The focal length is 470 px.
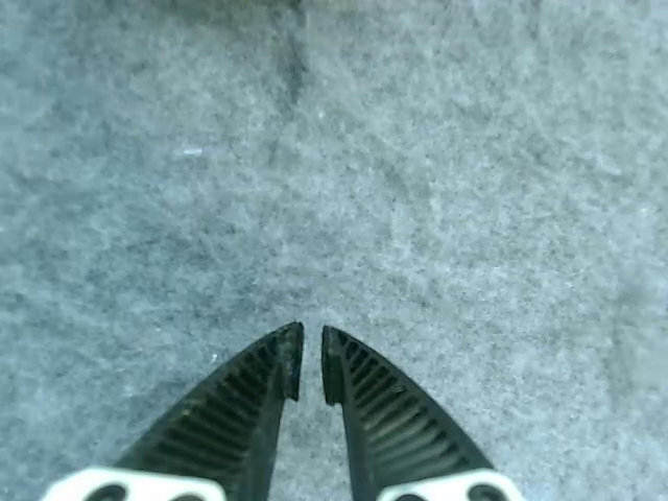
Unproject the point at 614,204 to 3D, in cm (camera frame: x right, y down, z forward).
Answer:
(8.4, -1.5, 14.8)

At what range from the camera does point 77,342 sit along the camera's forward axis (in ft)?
0.390

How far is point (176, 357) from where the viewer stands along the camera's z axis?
4.84 inches

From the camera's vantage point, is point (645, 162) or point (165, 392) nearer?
point (165, 392)

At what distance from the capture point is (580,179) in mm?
147

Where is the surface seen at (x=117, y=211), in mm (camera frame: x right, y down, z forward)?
(-60, -10, 123)

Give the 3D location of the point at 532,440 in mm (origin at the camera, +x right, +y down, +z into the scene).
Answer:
(54, 55, 138)

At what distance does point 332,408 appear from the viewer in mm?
129

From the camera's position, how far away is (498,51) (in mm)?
146

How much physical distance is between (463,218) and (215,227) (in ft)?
0.234

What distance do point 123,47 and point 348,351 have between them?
101 mm

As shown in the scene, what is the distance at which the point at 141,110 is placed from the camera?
0.416 feet

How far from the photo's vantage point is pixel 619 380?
14.3 centimetres

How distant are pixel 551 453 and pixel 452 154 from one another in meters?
0.092

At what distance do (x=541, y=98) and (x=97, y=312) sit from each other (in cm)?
14.1

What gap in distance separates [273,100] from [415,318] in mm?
74

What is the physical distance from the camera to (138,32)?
0.129 meters

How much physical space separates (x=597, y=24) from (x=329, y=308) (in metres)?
0.126

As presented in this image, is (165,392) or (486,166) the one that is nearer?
(165,392)

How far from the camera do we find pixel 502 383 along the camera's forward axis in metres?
0.138
